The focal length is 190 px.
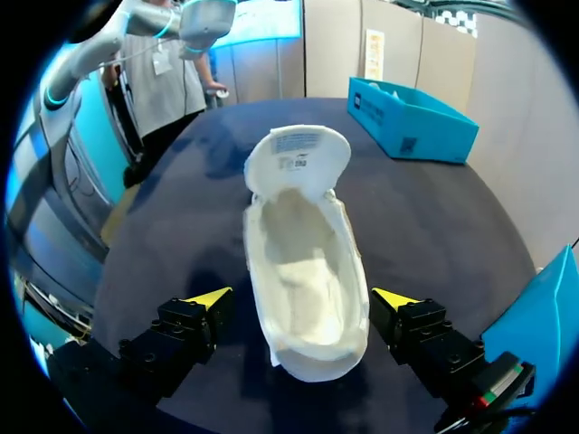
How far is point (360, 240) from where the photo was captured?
25.7 cm

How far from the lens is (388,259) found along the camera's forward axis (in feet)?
0.776

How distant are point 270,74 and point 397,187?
183.3 centimetres

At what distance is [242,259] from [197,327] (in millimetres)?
185

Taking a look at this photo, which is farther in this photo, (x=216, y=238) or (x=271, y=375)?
(x=216, y=238)

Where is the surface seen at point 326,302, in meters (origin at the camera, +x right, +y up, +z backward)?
(0.025, -0.083, -0.185)

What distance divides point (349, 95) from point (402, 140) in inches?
13.36

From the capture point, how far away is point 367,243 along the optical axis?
0.253 metres

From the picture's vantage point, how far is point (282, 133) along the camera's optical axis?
10.9cm

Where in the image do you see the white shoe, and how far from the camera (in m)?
[303, 270], 0.199 m

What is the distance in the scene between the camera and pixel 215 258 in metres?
0.243

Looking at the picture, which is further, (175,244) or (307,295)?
(175,244)

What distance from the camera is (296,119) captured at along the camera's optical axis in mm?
550

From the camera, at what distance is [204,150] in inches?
17.59

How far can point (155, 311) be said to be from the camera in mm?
184

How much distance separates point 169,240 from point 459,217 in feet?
1.739

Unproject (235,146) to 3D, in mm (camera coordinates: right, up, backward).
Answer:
(-171, 195, -443)

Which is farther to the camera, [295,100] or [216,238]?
[295,100]
